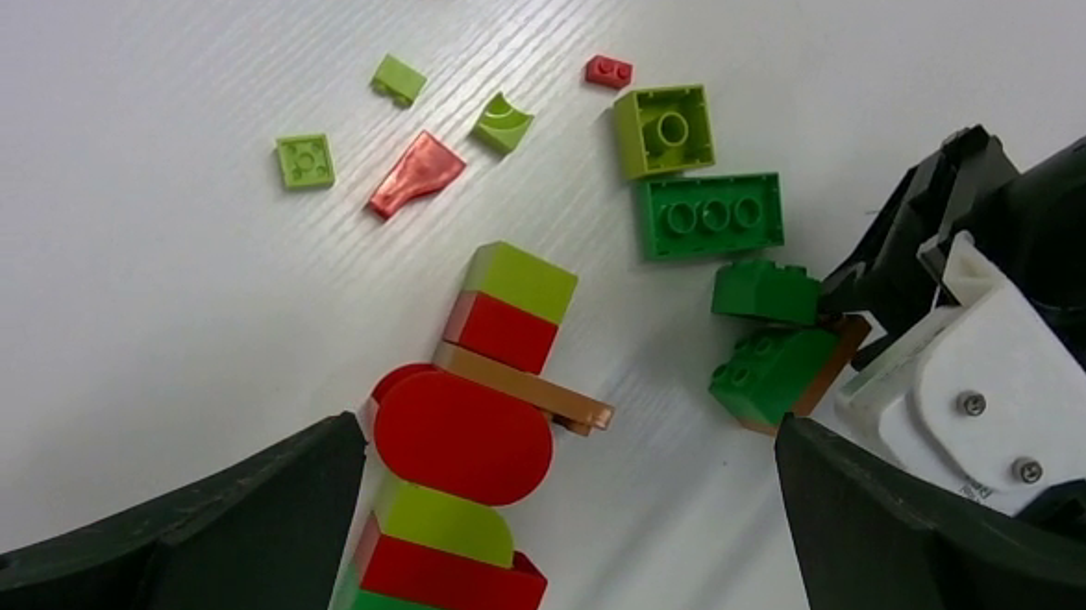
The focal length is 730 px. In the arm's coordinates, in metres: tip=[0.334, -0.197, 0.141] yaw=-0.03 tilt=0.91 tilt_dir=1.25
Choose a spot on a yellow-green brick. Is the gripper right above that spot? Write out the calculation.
Yellow-green brick: at (511, 276)
Going straight down, the gripper lands at: (473, 394)
Error right in the image ≈ 0.013 m
Error up in the image ≈ 0.039 m
Image right, in the arm's axes = (cos(yaw), sin(yaw)) = (cos(-0.03), sin(-0.03)) = (1.000, -0.030)
Image up, in the arm's axes = (-sin(yaw), cos(yaw)) = (0.030, 1.000)
Move = error right × image right + error up × image up = 0.013 × (1.000, -0.030) + 0.039 × (0.030, 1.000) = (0.014, 0.039) m
Target = tip + move = (0.334, -0.197) + (0.014, 0.039) = (0.348, -0.158) m
Distance to move = √(0.014² + 0.039²) = 0.041 m
Lined up (within 0.02 m)? 0.041 ≥ 0.02, so no
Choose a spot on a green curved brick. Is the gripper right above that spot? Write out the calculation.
Green curved brick: at (504, 124)
Going straight down, the gripper lands at: (473, 394)
Error right in the image ≈ 0.016 m
Error up in the image ≈ 0.099 m
Image right, in the arm's axes = (cos(yaw), sin(yaw)) = (cos(-0.03), sin(-0.03)) = (1.000, -0.030)
Image up, in the arm's axes = (-sin(yaw), cos(yaw)) = (0.030, 1.000)
Move = error right × image right + error up × image up = 0.016 × (1.000, -0.030) + 0.099 × (0.030, 1.000) = (0.019, 0.099) m
Target = tip + move = (0.334, -0.197) + (0.019, 0.099) = (0.353, -0.098) m
Distance to move = √(0.019² + 0.099²) = 0.101 m
Lined up (within 0.02 m)? 0.101 ≥ 0.02, so no
